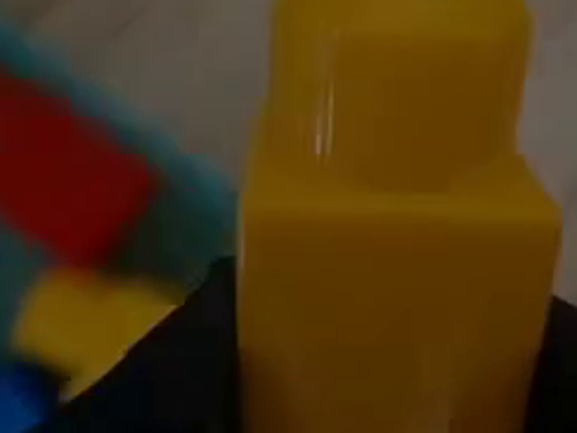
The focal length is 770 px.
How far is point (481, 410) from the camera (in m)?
0.082
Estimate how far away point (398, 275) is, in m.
0.078
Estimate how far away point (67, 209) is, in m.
0.183
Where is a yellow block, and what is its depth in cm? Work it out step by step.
Pixel: (398, 211)
Opposite edges: (239, 223), (560, 248)
Size in pixels = √((560 - 239)² + (248 - 223)²) = 322 px
Actual size ≈ 3.3 cm
Distance from the camera = focal length × actual size / size in pixels = 770 × 3.3 / 322 = 7.9 cm
